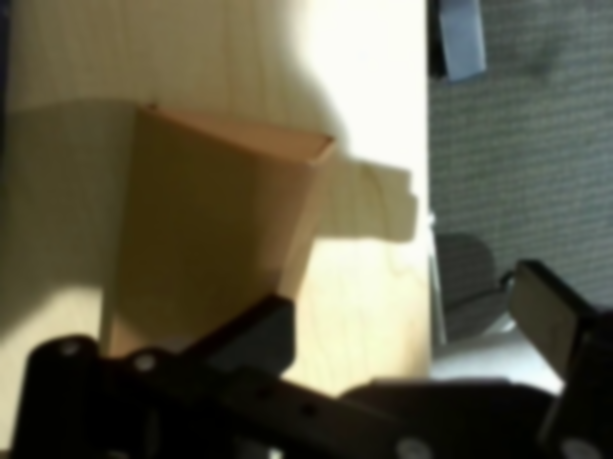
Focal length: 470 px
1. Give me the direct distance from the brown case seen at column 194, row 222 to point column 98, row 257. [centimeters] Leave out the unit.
5.2
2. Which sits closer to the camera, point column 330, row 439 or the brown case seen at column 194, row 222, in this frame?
point column 330, row 439
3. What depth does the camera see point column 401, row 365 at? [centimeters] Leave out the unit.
23.5
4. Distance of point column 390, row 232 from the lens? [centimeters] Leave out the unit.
20.6
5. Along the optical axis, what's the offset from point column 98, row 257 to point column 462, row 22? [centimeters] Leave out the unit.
69.6
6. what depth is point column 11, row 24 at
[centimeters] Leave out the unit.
14.8
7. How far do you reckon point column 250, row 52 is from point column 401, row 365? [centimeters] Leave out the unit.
16.3
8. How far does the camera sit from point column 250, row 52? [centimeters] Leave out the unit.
16.7
